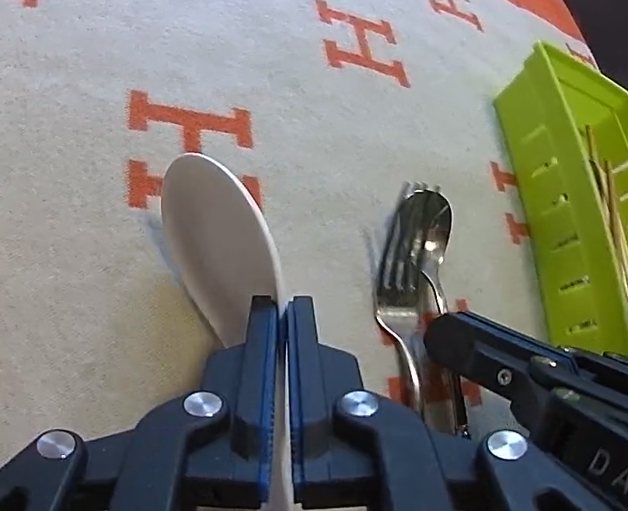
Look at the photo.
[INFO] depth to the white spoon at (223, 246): 13.1 cm
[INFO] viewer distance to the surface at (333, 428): 8.4 cm
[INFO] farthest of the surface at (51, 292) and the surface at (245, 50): the surface at (245, 50)
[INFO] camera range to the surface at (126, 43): 15.7 cm
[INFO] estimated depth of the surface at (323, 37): 20.6 cm
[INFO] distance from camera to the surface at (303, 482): 7.3 cm
